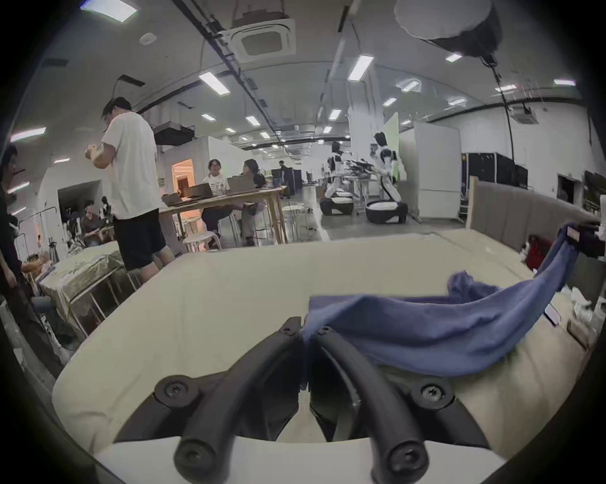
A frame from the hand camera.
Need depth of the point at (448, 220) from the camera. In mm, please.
The point at (448, 220) has a depth from the camera of 2730 mm.
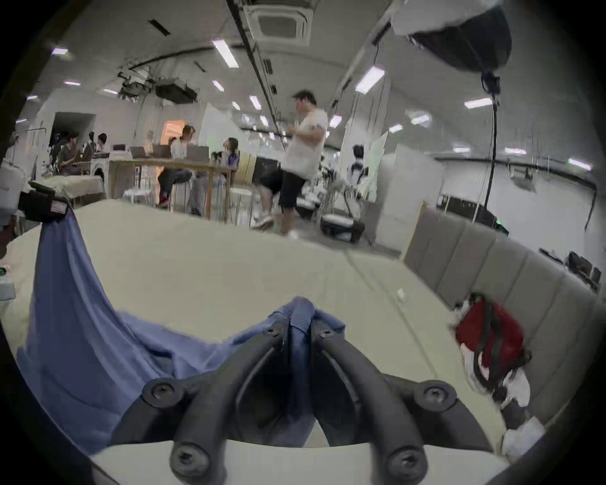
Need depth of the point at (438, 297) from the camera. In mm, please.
The point at (438, 297) has a depth from the camera of 608 mm.
